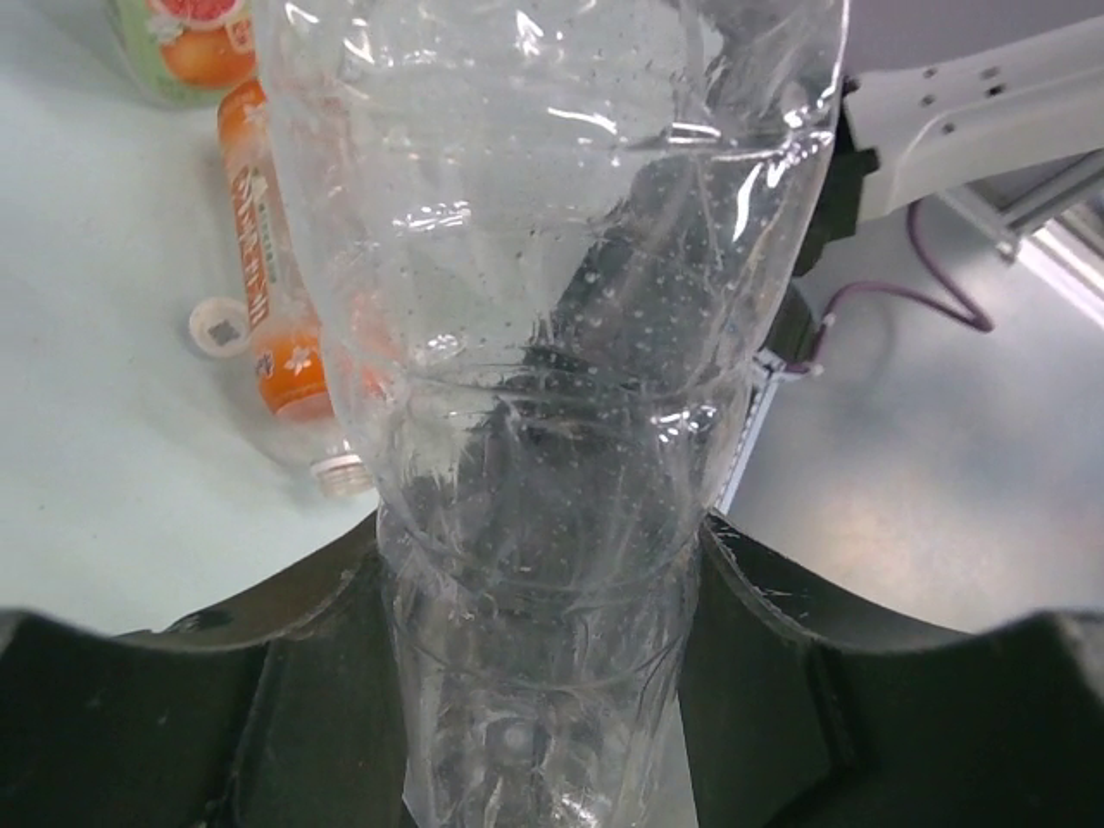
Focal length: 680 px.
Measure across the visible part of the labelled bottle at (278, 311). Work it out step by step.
Real span ≈ 21.1 cm
Opposite edges: (221, 104), (330, 496)
Span in the image = √((330 − 221)² + (496 − 104)²) = 407 px
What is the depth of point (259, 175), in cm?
33.0
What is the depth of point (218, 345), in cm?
34.9
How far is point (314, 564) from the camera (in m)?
0.096
